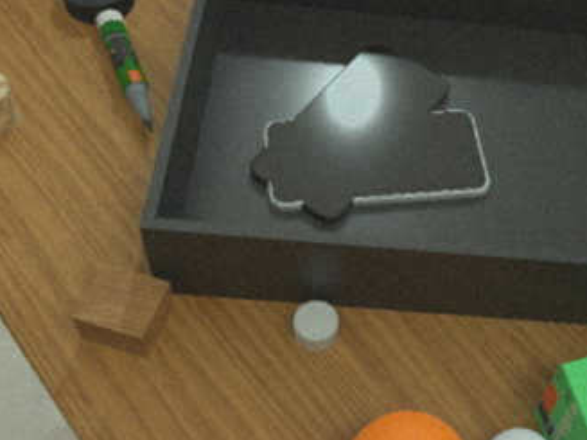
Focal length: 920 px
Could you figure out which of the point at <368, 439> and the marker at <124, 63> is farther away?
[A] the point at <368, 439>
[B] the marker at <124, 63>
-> B
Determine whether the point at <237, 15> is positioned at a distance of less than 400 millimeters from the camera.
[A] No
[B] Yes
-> A
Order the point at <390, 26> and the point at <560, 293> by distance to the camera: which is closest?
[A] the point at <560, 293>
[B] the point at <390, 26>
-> A
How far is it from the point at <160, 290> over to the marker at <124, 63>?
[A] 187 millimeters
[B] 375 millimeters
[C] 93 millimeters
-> A
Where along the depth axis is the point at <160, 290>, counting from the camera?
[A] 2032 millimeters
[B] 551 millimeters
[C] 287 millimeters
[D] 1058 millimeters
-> B
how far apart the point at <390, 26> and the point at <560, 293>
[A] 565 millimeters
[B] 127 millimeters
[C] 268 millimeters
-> C
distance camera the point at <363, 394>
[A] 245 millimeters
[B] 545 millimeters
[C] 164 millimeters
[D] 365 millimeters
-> B
